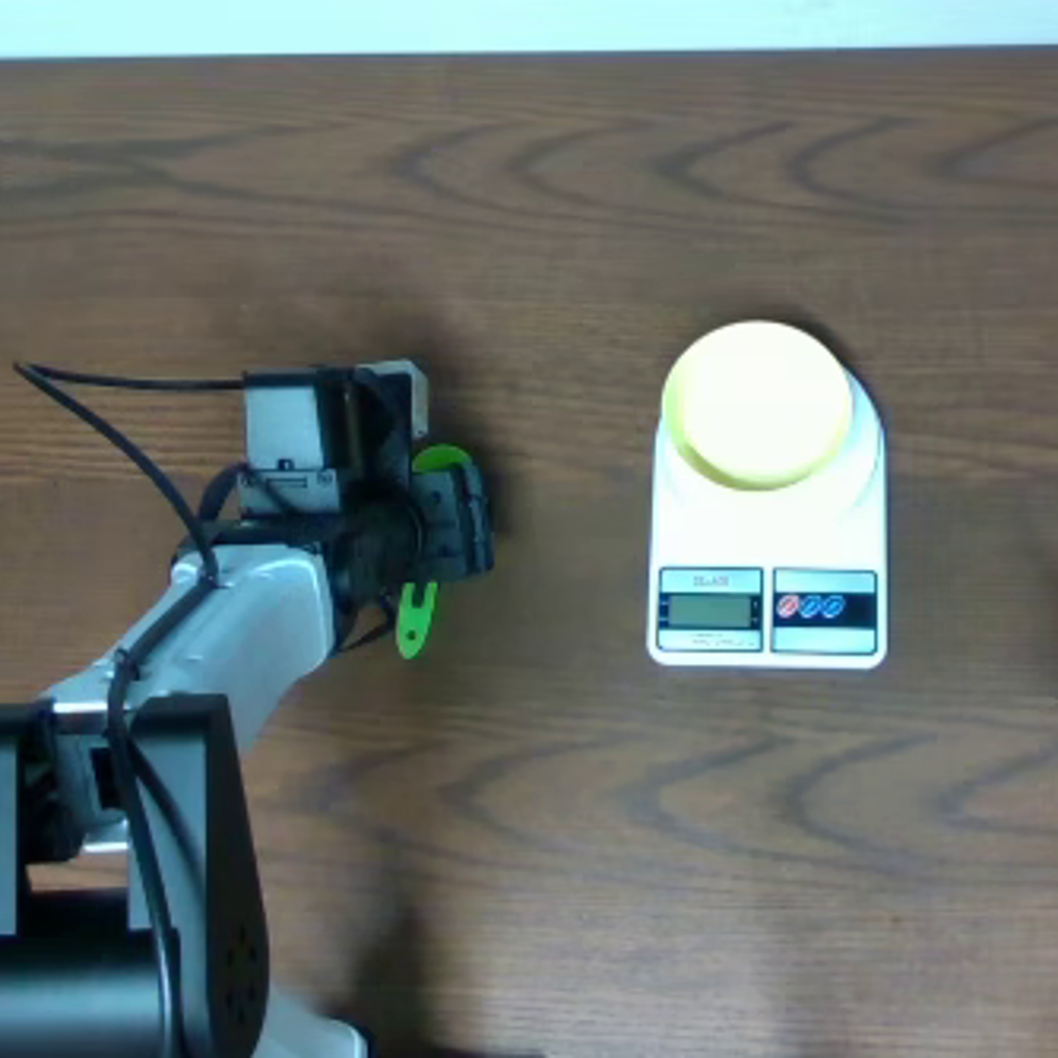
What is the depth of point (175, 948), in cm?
46.5
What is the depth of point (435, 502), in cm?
84.3
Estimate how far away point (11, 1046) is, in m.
0.46
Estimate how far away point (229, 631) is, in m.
0.57
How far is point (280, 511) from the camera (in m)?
0.73
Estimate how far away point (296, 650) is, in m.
0.64
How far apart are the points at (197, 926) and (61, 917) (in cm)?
5.0
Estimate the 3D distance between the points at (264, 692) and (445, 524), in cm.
26.3
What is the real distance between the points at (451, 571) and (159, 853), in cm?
39.7
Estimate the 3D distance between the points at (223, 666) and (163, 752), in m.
0.08
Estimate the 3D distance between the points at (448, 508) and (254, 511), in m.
0.14
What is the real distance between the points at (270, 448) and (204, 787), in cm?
29.3
